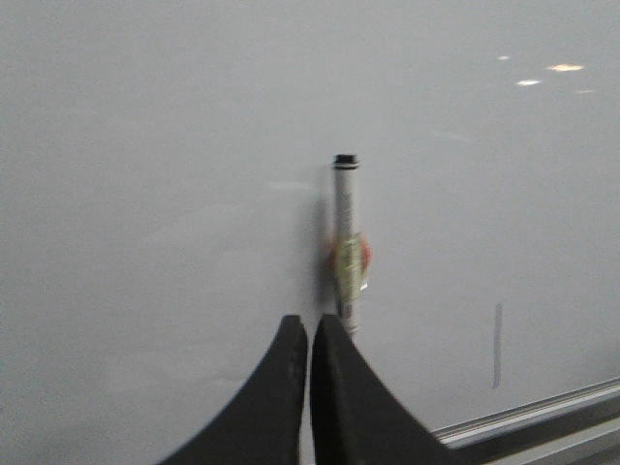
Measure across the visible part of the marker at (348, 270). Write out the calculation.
Real span ≈ 12.2 cm
Endpoints: (343, 154), (352, 335)
Apparent span = sqrt((352 - 343)^2 + (335 - 154)^2) = 181 px
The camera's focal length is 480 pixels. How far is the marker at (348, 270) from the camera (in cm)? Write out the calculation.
Distance = focal length * real span / apparent span = 480 * 12.2 / 181 = 32.4 cm
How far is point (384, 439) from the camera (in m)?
0.067
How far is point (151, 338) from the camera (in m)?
0.272
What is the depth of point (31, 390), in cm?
25.1
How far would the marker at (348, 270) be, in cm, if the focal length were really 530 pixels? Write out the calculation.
Distance = focal length * real span / apparent span = 530 * 12.2 / 181 = 35.7 cm
